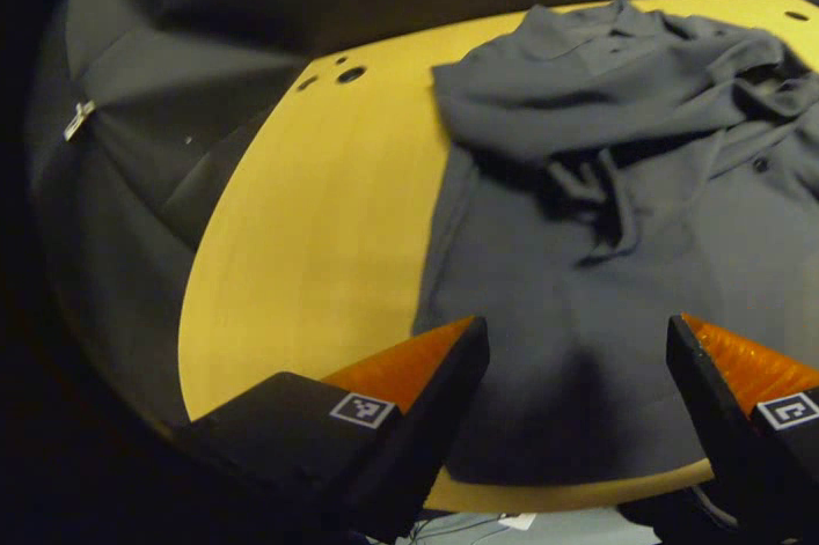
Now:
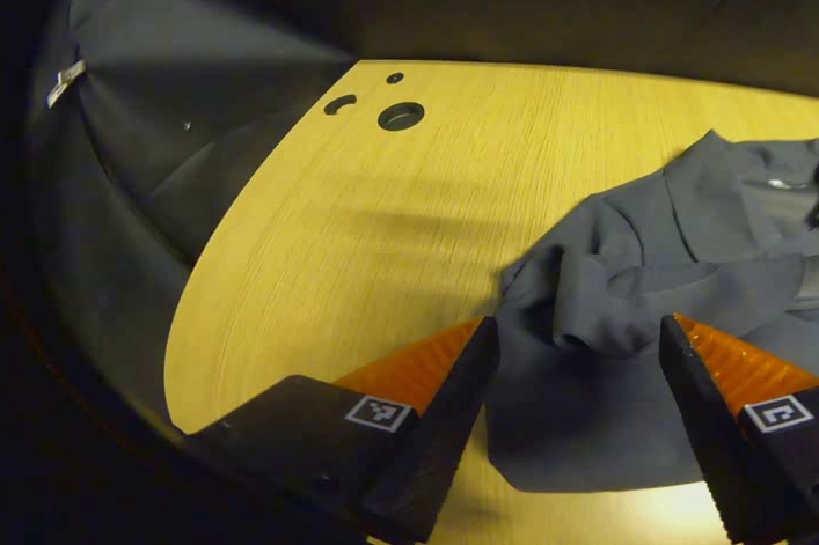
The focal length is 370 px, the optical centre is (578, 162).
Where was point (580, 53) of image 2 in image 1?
[460, 11]
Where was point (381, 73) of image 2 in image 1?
[330, 61]
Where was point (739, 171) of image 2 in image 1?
[573, 43]
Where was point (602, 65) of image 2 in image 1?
[477, 16]
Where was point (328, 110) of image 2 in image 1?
[303, 90]
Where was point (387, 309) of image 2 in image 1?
[361, 151]
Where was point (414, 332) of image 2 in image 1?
[378, 156]
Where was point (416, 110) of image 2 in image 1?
[363, 71]
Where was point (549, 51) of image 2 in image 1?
[439, 15]
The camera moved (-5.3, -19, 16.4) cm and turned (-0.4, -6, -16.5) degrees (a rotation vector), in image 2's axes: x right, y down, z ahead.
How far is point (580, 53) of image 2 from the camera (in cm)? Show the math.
In image 1: (460, 11)
Lens distortion: too large to triangulate
Depth ≈ 40.7 cm
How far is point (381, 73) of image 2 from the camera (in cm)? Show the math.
In image 1: (330, 61)
Lens distortion: too large to triangulate
Depth ≈ 42.5 cm
